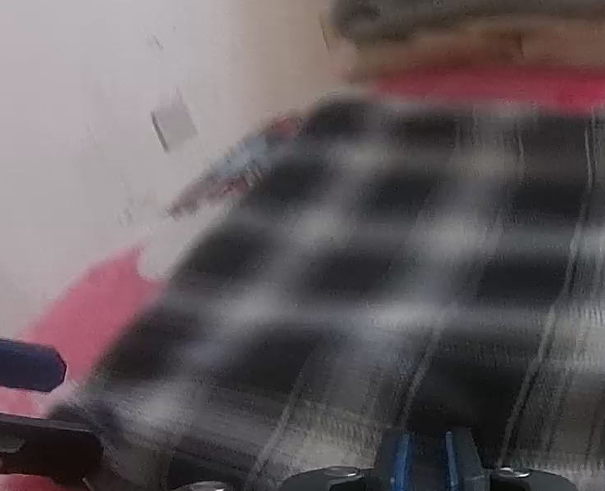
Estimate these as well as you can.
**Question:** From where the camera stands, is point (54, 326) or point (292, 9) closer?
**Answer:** Point (54, 326), I think.

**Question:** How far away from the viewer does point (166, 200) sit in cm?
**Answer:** 120 cm from the camera.

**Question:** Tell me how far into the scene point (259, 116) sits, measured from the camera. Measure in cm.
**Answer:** Close to 133 cm.

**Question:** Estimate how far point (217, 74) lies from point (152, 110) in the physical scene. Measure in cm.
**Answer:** About 17 cm apart.

